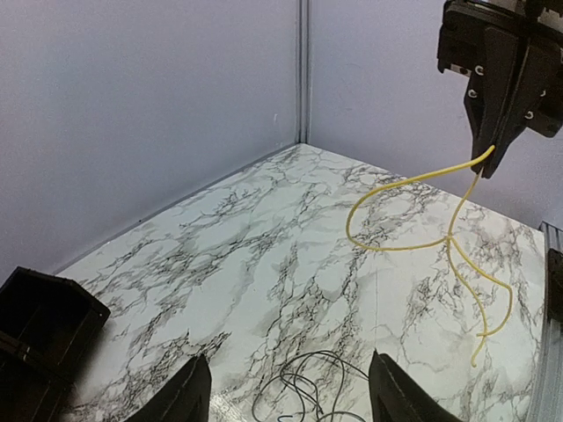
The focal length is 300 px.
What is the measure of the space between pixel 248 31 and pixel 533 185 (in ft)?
2.484

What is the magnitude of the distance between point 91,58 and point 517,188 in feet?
2.990

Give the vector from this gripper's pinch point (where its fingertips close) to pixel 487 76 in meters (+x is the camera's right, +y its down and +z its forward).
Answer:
(0.101, -0.124, 0.022)

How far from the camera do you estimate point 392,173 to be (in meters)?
0.699

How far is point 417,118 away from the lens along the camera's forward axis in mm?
653

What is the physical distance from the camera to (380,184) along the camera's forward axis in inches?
25.84

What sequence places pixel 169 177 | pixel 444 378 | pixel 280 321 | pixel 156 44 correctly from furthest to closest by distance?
pixel 169 177 > pixel 156 44 > pixel 280 321 > pixel 444 378

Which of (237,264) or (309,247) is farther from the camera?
(309,247)

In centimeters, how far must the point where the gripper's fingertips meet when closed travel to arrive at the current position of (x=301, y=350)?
26.6

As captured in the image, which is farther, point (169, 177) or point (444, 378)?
point (169, 177)

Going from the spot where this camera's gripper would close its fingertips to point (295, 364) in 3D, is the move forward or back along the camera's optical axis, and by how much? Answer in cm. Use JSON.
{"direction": "forward", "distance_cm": 22.6}

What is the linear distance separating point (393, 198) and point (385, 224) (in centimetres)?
10.3

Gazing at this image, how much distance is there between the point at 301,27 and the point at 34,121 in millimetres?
684

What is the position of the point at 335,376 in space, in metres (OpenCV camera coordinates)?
(0.056, 0.183, 0.304)

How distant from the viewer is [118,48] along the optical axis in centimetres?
40.2

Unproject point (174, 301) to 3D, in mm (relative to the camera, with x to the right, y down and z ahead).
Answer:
(-162, 122, 397)

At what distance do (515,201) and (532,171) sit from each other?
0.087 m

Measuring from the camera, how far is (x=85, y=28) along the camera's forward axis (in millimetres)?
341

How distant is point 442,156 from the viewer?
0.651 m

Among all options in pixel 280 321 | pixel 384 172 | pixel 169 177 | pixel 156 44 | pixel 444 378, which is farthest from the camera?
pixel 384 172

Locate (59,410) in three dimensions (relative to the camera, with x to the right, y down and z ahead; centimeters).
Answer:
(-26.4, 22.4, 22.2)

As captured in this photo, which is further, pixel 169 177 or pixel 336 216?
pixel 169 177

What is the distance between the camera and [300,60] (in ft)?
2.495

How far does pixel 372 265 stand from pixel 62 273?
0.546 meters

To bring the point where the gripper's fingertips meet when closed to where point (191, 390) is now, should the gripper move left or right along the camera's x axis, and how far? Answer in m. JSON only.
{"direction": "left", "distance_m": 0.029}

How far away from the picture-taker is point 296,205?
0.592 metres

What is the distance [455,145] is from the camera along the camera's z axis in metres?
0.618
